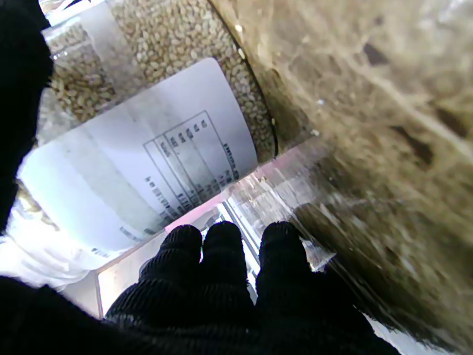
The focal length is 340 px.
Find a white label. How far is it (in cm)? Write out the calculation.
Position in the image: (150, 159)
Edge pixels: (50, 216), (241, 113)
Apparent size = √((241 - 50)² + (216 - 113)²) = 217 px
Actual size ≈ 6.2 cm
Depth = focal length × actual size / apparent size = 340 × 6.2 / 217 = 9.7 cm
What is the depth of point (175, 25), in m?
0.099
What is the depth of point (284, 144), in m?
0.113
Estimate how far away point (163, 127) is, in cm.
9.5
